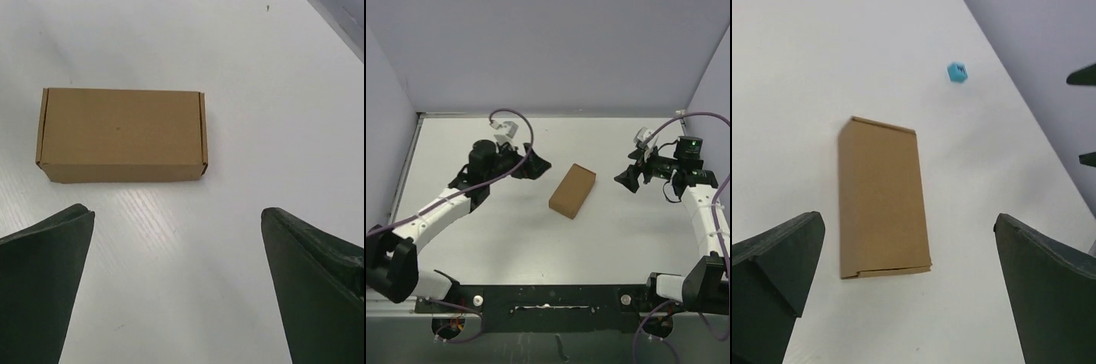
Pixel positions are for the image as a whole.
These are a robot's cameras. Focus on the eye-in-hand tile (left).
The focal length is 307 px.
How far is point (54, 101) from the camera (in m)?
0.335
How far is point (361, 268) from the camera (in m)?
0.074
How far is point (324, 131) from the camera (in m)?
0.422
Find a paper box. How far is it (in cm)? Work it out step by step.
Pixel: (122, 135)
Opposite edges: (37, 136), (206, 136)
Apparent span = 206 - 37 = 169 px
Real span ~ 18.1 cm
Distance = focal length * real span / apparent span = 307 * 18.1 / 169 = 32.9 cm
